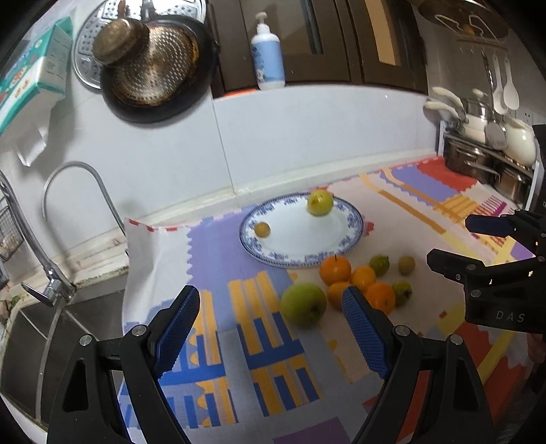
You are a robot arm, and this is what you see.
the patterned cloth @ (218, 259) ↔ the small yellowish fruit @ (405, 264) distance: 28.6 cm
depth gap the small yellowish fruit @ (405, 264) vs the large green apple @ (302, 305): 3.8 cm
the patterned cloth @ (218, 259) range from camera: 33.9 cm
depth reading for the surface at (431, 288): 21.3 cm
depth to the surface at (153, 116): 28.9 cm
